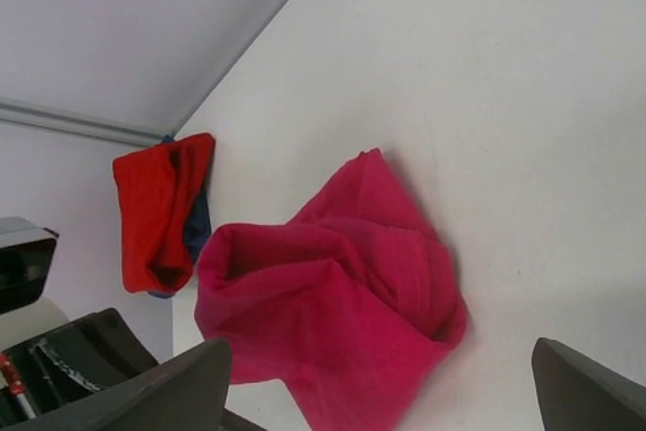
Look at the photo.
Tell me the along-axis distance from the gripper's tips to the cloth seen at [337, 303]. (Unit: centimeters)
12.6 cm
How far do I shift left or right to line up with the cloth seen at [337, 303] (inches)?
left 1.1 in
